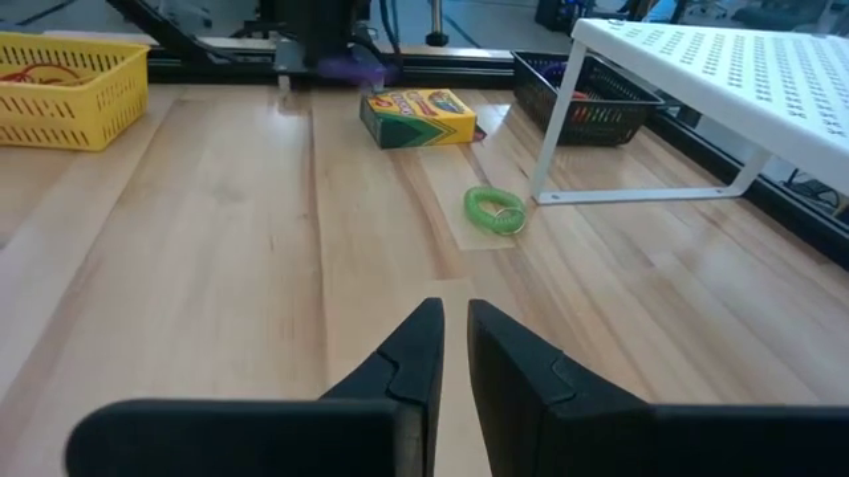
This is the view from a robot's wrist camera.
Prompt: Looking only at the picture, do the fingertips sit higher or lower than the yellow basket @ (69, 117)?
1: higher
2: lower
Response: 2

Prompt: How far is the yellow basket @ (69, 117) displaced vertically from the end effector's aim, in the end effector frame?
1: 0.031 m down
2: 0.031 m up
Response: 2

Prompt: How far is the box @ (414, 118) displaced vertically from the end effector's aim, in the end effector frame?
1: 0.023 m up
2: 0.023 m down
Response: 1

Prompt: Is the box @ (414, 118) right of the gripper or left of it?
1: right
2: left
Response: 2

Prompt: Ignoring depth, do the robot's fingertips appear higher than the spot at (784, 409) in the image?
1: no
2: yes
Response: 2

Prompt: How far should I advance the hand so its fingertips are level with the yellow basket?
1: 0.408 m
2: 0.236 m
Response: 2

